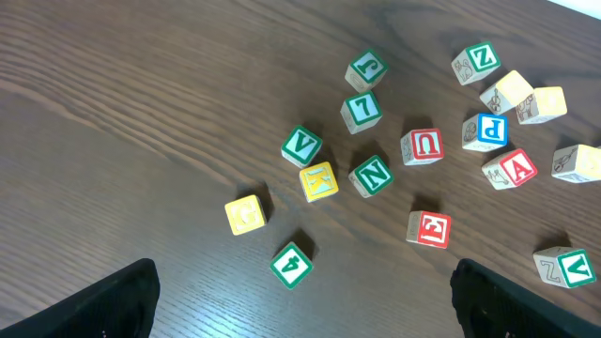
### Which way is the plain-looking yellow block at [242, 209], left or right of the gripper jaws?
left

### In which direction and by how much should the end effector translate sideways to align with the red-lettered cube at [428, 229]? In millimetres, please. Count right as positive.
118

### How far forward is the plain-looking yellow block at [242, 209], measured from the fingertips along where the gripper points? In millimetres, please.
166

### how far ahead of the gripper tips is the red-lettered cube at [428, 229] along its axis
In millimetres, please.
159

